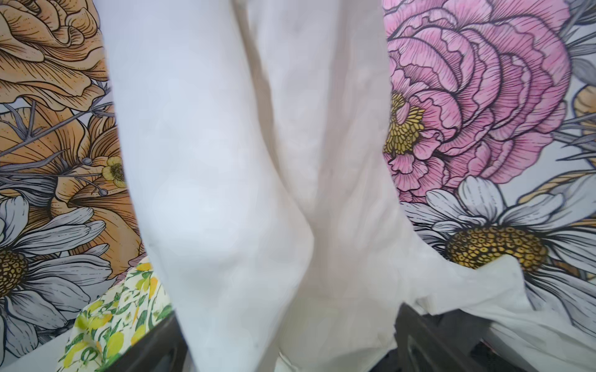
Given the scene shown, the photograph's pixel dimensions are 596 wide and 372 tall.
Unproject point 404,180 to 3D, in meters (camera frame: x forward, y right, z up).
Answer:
(0.345, 0.187, 0.025)

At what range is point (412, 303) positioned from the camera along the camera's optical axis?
24.6 cm

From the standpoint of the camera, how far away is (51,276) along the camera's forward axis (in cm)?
41.6

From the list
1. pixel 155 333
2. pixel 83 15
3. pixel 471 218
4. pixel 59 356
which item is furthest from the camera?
pixel 83 15

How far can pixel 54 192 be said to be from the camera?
16.12 inches

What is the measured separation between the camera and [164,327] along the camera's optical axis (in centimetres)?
7.7

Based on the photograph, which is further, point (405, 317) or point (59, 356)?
point (59, 356)

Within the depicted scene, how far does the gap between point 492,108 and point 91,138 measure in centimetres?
69.2

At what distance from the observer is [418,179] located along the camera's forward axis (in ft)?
1.086

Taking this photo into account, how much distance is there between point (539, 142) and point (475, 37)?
139 mm

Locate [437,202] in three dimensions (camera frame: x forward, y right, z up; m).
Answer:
(0.324, 0.227, -0.009)

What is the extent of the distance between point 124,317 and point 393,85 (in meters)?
0.487

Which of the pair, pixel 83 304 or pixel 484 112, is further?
pixel 83 304

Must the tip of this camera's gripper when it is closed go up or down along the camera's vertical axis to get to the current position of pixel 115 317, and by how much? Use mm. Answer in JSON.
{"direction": "down", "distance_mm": 101}

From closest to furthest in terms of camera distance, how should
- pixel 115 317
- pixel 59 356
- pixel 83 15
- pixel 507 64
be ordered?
1. pixel 507 64
2. pixel 115 317
3. pixel 59 356
4. pixel 83 15

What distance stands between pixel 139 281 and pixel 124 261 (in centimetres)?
26.4

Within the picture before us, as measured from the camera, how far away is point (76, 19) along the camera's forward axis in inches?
15.13

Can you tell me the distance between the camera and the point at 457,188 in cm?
30.4

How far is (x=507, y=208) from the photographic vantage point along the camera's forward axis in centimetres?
27.7

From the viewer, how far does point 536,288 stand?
28.0 centimetres

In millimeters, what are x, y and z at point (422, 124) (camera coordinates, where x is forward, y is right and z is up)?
(308, 194, 101)

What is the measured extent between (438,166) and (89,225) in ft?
2.222

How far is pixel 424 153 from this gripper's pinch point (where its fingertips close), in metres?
0.321

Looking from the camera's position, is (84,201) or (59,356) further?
(84,201)

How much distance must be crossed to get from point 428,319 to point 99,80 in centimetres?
67.2

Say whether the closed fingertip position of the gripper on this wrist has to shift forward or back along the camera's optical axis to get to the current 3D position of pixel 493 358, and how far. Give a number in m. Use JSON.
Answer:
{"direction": "forward", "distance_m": 0.152}

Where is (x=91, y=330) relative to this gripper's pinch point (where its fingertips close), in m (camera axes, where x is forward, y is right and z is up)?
(0.190, -0.274, -0.121)
